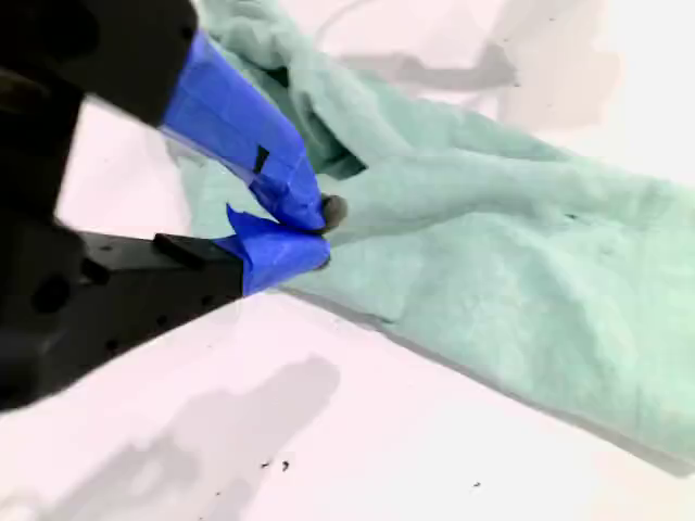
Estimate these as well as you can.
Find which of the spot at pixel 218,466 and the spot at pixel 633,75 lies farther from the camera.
The spot at pixel 633,75.
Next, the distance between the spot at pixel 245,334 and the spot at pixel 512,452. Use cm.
Approx. 11.2 cm.
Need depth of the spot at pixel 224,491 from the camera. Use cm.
Approx. 16.4 cm.
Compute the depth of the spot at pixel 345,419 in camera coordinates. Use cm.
Approx. 17.3 cm.
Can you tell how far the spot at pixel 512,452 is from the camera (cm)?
Approx. 16.3 cm.
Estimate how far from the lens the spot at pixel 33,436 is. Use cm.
Approx. 17.9 cm.
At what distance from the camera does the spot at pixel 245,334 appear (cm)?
Approx. 19.4 cm.
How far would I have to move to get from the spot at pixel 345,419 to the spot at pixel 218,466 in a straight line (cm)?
Approx. 4.7 cm.
